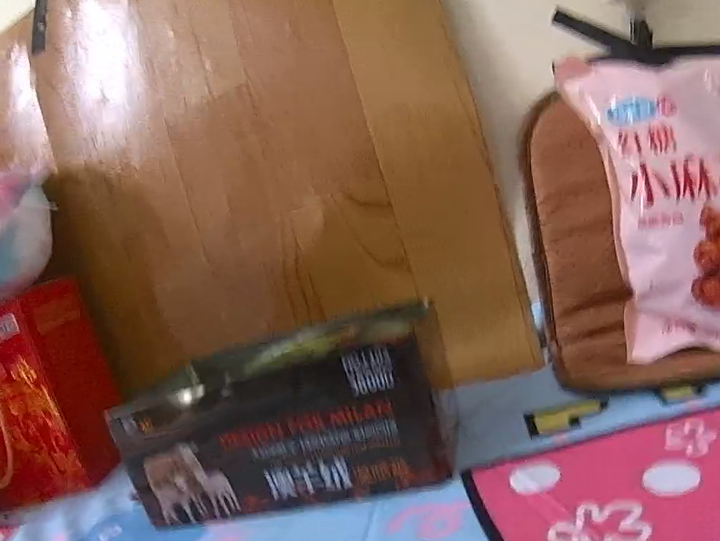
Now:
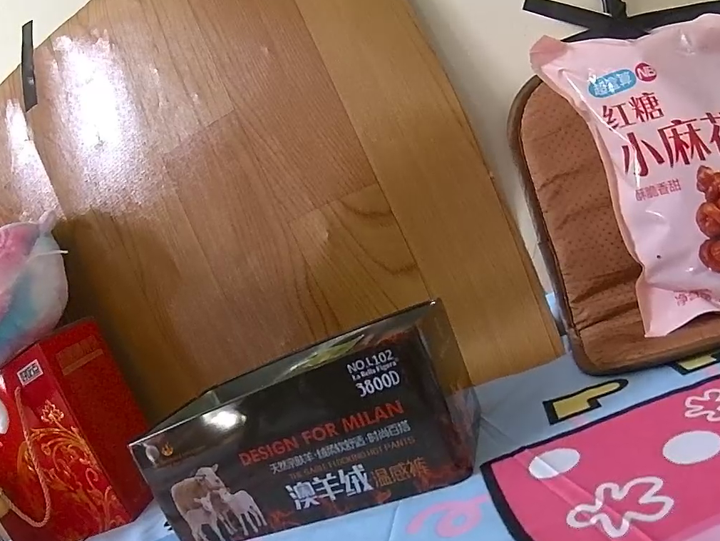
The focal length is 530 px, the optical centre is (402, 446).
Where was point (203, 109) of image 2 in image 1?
[215, 78]
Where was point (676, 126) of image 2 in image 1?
[688, 162]
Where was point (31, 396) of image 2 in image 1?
[3, 351]
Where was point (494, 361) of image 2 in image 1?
[474, 366]
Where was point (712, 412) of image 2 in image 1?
[691, 447]
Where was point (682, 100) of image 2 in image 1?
[697, 138]
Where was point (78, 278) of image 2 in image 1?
[64, 234]
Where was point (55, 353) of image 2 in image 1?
[33, 309]
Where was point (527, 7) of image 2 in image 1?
[554, 22]
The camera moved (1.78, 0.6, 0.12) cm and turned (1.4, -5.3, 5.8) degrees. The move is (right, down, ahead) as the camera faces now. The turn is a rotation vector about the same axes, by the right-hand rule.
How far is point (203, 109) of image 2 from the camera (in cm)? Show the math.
Match in image 1: (215, 78)
Lens distortion: too large to triangulate
Depth ≈ 37.8 cm
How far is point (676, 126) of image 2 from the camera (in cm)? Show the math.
Match in image 1: (688, 162)
Lens distortion: too large to triangulate
Depth ≈ 26.9 cm
